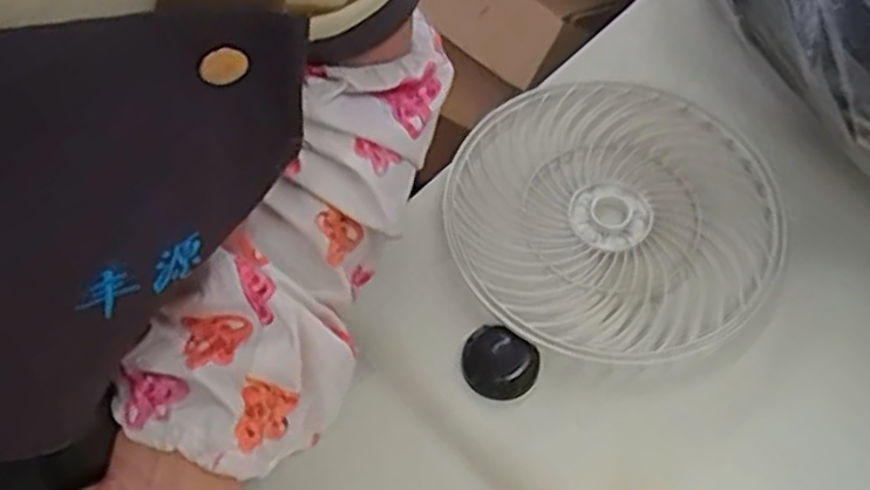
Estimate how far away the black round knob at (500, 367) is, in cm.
42.7
